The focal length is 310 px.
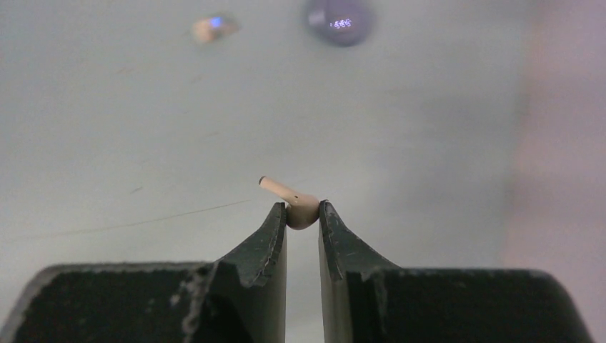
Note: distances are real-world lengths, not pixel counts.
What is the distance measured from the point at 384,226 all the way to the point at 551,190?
0.910ft

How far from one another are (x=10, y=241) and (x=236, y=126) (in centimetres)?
19.7

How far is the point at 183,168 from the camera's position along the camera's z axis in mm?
277

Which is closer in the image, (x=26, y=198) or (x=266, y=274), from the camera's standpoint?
(x=266, y=274)

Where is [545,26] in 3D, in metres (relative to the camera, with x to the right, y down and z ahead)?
(0.347, -0.211, 0.439)

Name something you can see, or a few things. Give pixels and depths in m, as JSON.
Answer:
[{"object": "cream-beige earbud", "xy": [295, 201], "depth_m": 0.136}]

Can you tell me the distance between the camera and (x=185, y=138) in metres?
0.273

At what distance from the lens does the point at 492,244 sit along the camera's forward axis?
50.5cm

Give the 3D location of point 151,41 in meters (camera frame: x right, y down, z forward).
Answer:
(-0.126, -0.107, 0.248)

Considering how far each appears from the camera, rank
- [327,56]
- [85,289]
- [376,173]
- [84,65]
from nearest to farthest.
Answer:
[85,289] < [84,65] < [327,56] < [376,173]

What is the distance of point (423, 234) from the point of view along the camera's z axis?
1.403ft

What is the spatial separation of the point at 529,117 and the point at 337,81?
1.130 ft

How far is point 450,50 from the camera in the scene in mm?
386

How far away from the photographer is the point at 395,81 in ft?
1.178

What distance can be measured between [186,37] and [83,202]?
0.161m

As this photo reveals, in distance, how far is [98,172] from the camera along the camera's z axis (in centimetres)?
24.9

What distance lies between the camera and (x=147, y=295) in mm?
33

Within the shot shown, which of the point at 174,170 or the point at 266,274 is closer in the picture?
the point at 266,274
